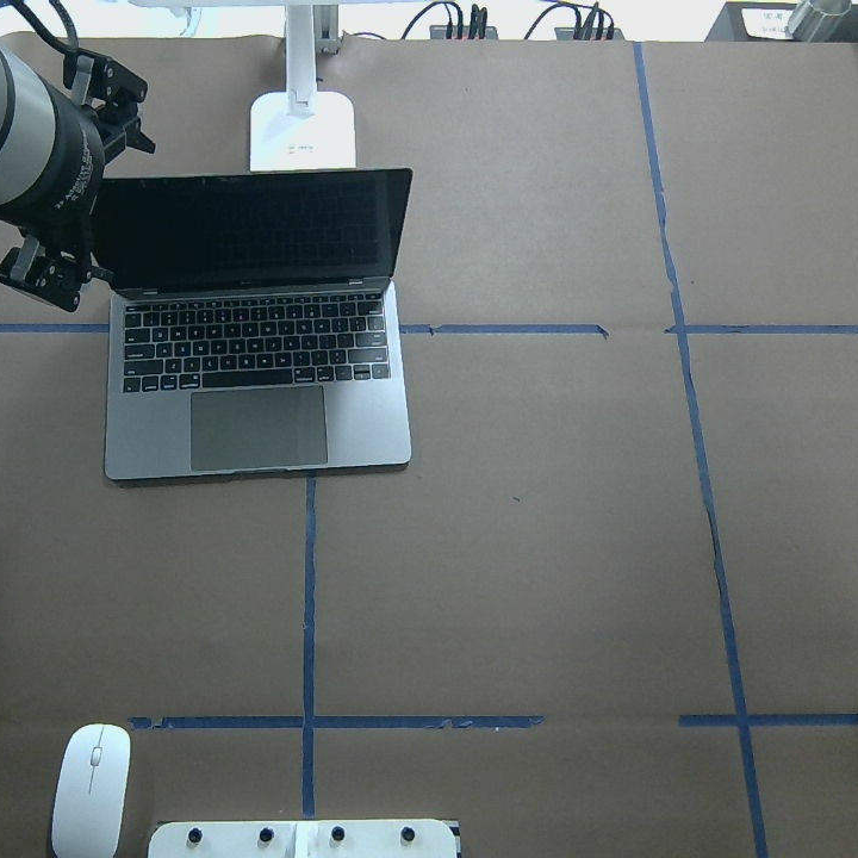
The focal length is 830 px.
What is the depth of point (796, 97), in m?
1.019
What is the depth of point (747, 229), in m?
0.944
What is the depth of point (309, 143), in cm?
95.7
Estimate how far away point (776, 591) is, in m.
0.800
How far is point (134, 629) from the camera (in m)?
0.787
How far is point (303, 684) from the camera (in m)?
0.768
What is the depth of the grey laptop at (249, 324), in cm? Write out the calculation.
Edge pixels: (107, 328), (391, 319)
Physical size: about 30.3 cm
Size in the image = sqrt((391 - 107)^2 + (328 - 319)^2) = 284 px
Distance from the camera = focal length * physical size / size in the image = 830 * 30.3 / 284 = 88.6 cm
